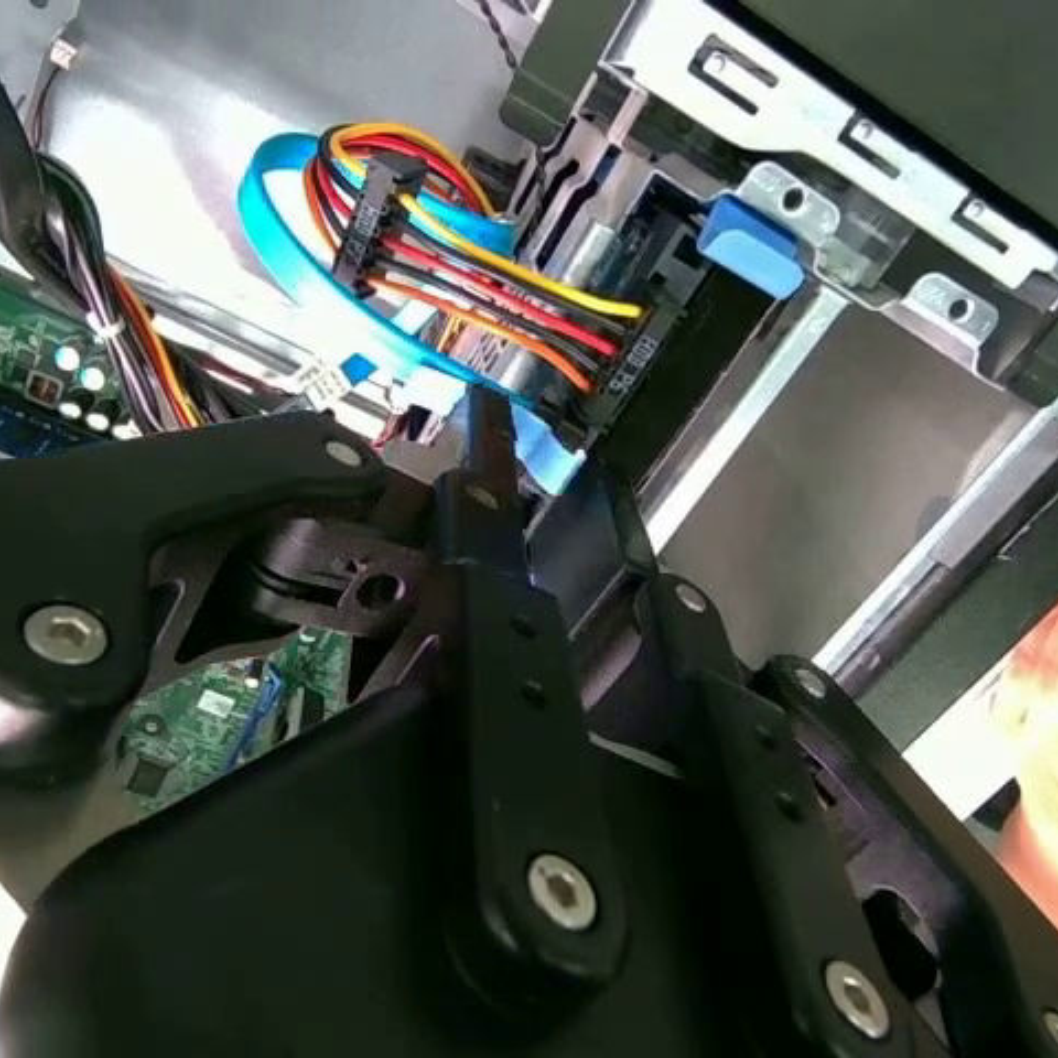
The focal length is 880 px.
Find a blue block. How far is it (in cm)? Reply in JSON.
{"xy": [741, 241], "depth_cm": 13.4}
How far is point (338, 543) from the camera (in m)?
0.10
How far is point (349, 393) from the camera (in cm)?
26.3
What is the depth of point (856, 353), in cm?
23.2
